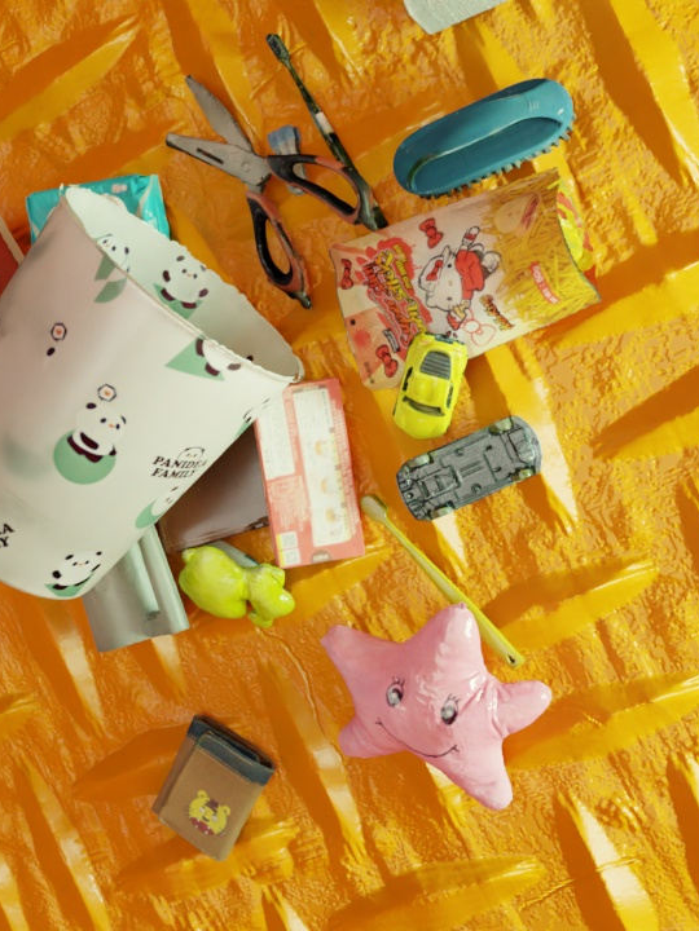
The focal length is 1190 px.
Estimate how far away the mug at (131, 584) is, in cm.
104.8
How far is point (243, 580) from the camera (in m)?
1.025
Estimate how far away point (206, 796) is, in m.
1.077
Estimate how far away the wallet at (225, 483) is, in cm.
103.8
